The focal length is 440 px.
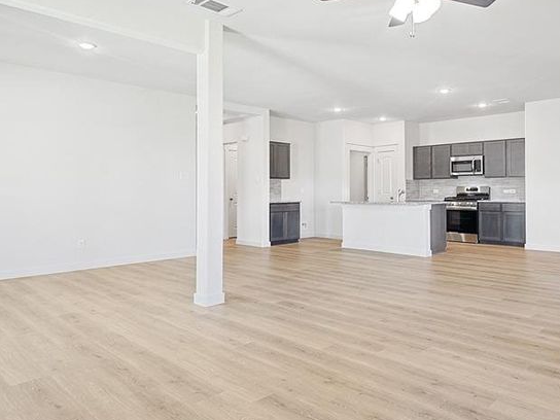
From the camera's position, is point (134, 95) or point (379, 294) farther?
point (134, 95)

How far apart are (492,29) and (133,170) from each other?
5.50 m

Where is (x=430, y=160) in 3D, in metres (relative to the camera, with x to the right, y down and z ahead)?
(3.53, -1.17, 9.75)

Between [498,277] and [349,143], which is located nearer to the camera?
[498,277]

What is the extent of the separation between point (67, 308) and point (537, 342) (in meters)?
4.16

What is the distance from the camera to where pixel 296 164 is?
33.3ft

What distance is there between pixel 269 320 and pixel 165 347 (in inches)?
34.9

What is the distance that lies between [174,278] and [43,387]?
3.07 metres

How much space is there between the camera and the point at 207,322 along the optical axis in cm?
390

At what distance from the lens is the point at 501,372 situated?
2562 mm

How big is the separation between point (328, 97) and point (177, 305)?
453cm

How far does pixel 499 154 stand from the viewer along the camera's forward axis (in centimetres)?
851

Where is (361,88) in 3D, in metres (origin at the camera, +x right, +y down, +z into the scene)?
(1.33, -1.96, 6.80)

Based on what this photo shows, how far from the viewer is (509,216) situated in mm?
8121

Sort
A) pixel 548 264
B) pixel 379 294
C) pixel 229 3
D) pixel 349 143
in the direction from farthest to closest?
pixel 349 143 > pixel 548 264 > pixel 379 294 > pixel 229 3

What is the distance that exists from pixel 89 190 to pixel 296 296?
149 inches

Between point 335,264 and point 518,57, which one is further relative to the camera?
point 335,264

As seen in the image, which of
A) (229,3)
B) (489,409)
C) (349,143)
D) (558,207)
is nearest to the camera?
(489,409)

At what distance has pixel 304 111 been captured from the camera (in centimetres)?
899

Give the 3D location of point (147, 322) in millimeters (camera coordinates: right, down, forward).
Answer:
(-1076, 936, 3978)

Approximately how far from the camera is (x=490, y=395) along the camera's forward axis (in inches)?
90.1

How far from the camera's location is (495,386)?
2386 millimetres

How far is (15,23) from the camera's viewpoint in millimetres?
4602
